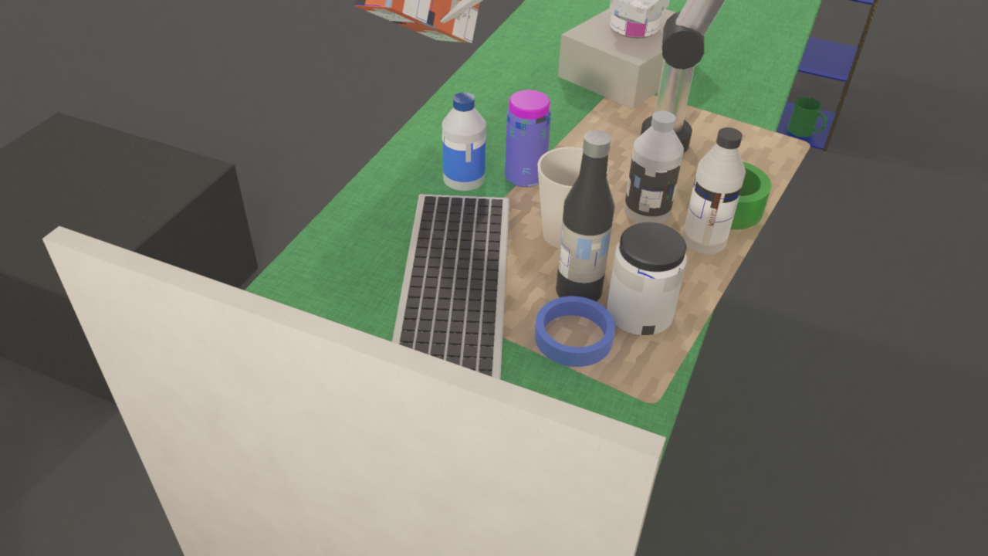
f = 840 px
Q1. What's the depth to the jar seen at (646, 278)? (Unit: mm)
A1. Approx. 954 millimetres

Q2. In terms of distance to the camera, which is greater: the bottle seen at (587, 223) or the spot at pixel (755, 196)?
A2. The spot at pixel (755, 196)

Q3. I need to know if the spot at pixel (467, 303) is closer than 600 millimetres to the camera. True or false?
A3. False

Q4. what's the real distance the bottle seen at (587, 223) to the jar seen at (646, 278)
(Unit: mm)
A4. Approx. 93 millimetres

